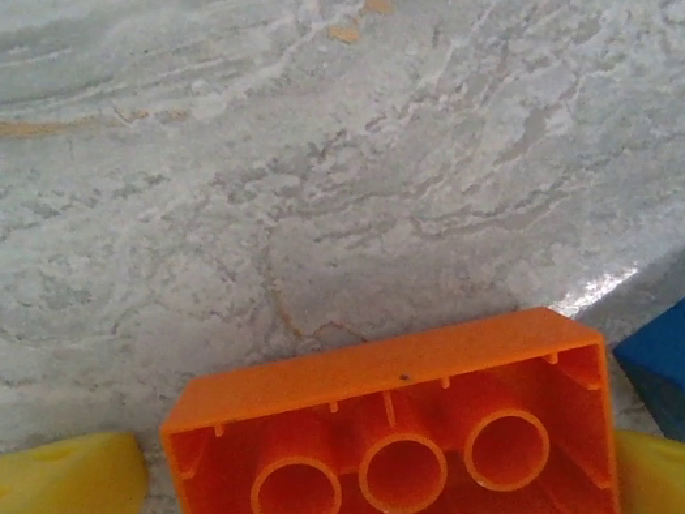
(1) What's the depth of the spot at (48,455) in this frame?
A. 2.7 centimetres
B. 7.9 centimetres
C. 13.5 centimetres
D. 4.6 centimetres
Solution: B. 7.9 centimetres
(2) Tell me how far into the scene the spot at (526,112) sits, measured from the camera.
A. 9.0 centimetres
B. 15.0 centimetres
Solution: A. 9.0 centimetres
(3) How far does the camera sit from the spot at (101,329)?
A. 9.0 centimetres
B. 5.2 centimetres
Solution: A. 9.0 centimetres
(4) Can you tell how far the spot at (305,167) is from the camera?
A. 8.9 centimetres
B. 15.0 centimetres
Solution: A. 8.9 centimetres
(5) How far are the spot at (230,326) and the spot at (101,329) from each other? [cm]
Solution: 2.2 centimetres
(6) What's the range from the camera to the spot at (230,326)?
A. 4.2 centimetres
B. 9.1 centimetres
Solution: B. 9.1 centimetres
(7) Report the depth value at the spot at (282,131).
A. 17.9 centimetres
B. 8.8 centimetres
Solution: B. 8.8 centimetres
(8) What distance is the spot at (389,459) from the camera at?
A. 8.0 centimetres
B. 26.4 centimetres
C. 14.5 centimetres
D. 4.4 centimetres
Solution: A. 8.0 centimetres
